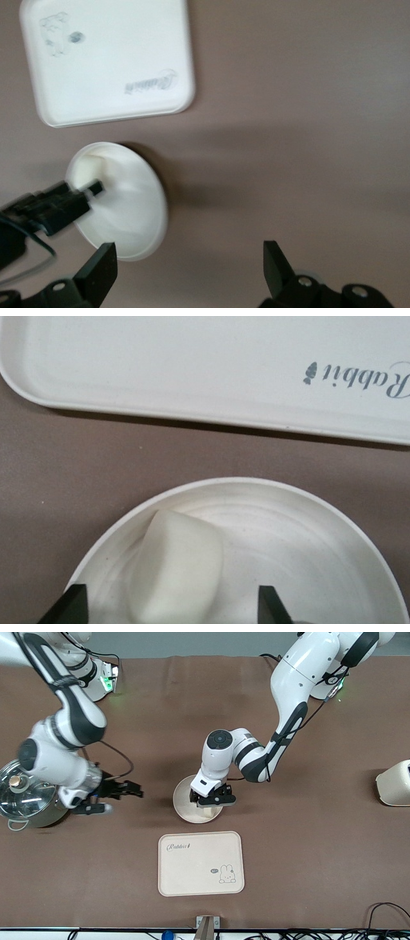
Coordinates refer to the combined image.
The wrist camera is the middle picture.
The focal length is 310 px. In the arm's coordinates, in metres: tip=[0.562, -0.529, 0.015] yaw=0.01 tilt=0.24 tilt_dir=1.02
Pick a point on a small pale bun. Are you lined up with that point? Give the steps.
Small pale bun: at (176, 574)
Where the gripper would land: (172, 605)
Error right in the image ≈ 0.000 m
Error up in the image ≈ 0.021 m
Image right, in the arm's axes = (cos(yaw), sin(yaw)) = (cos(0.01), sin(0.01)) = (1.000, 0.010)
Image up, in the arm's axes = (-sin(yaw), cos(yaw)) = (-0.010, 1.000)
Move = error right · image right + error up · image up = 0.000 · (1.000, 0.010) + 0.021 · (-0.010, 1.000) = (0.000, 0.021) m
New position = tip + move = (0.562, -0.529) + (0.000, 0.021) = (0.562, -0.508) m
Distance to move = √(0.000² + 0.021²) = 0.021 m
Lined up (within 0.02 m)? 0.021 ≥ 0.02, so no
